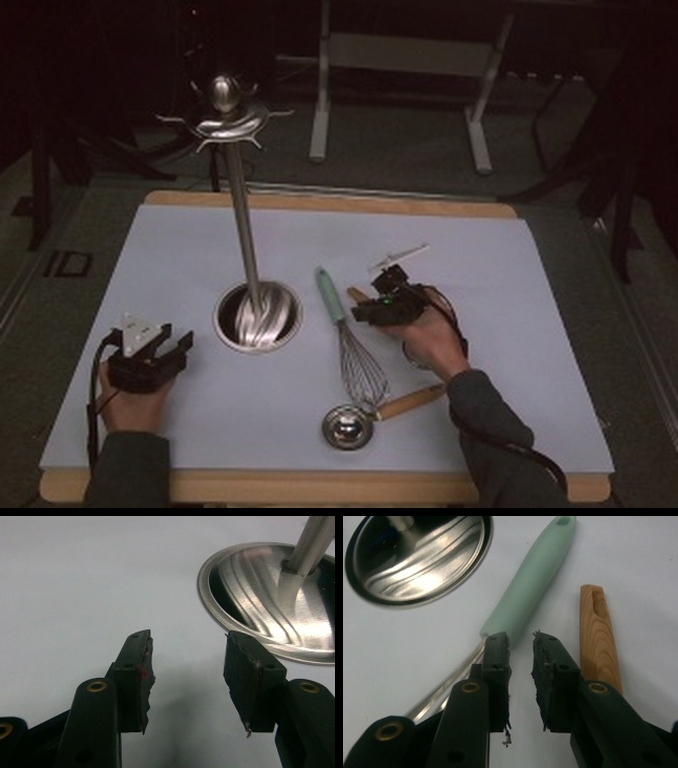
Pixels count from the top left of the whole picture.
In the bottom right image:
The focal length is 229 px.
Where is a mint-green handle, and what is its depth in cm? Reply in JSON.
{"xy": [533, 579], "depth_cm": 16.0}
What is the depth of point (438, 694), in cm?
16.0
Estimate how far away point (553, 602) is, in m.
0.168
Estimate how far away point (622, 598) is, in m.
0.160
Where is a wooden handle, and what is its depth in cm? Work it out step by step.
Pixel: (596, 631)
Edge pixels: (579, 642), (613, 637)
Size in the image = sqrt((613 - 579)**2 + (642 - 637)**2) = 34 px
Real size ~ 2.0 cm
Depth = focal length * real size / size in the image = 229 * 2.0 / 34 = 13.5 cm
